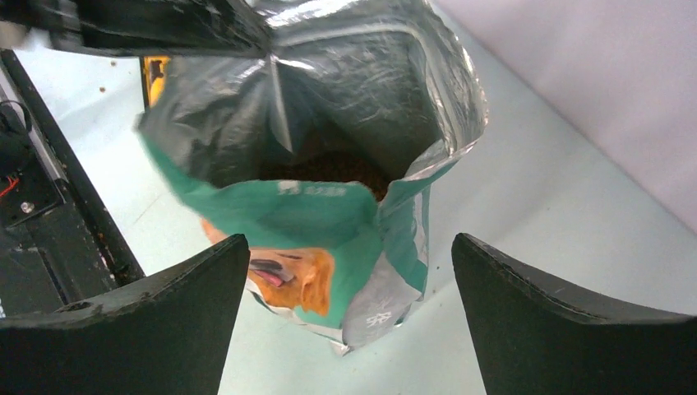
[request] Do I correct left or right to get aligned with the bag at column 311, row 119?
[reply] Left.
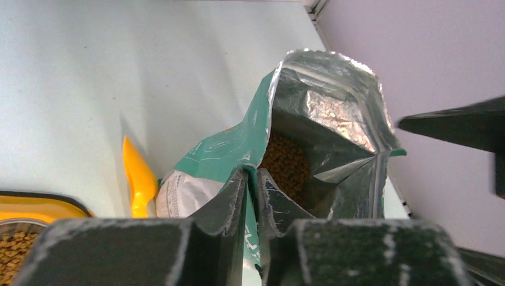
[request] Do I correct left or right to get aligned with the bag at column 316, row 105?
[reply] Right.
